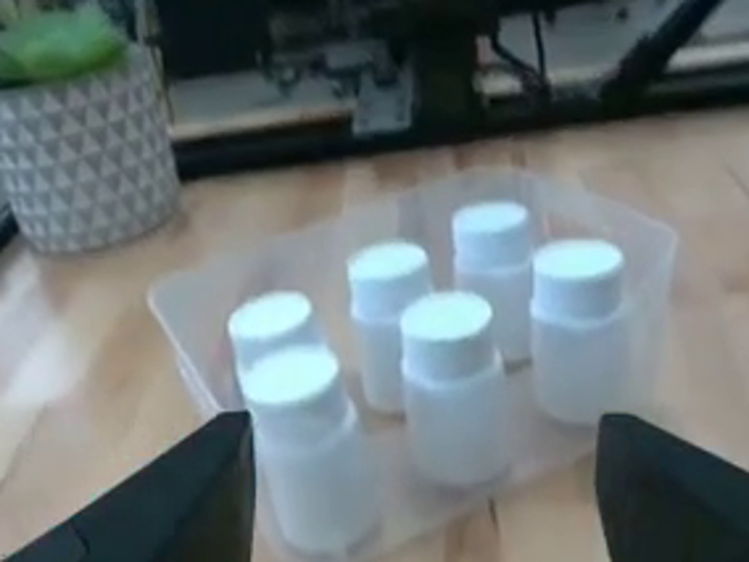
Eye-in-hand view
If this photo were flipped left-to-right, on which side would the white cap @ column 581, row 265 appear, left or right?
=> Left
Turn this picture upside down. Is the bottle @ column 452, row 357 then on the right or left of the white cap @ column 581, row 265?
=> Right
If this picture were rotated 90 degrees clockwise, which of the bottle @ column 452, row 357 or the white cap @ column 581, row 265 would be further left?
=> The bottle
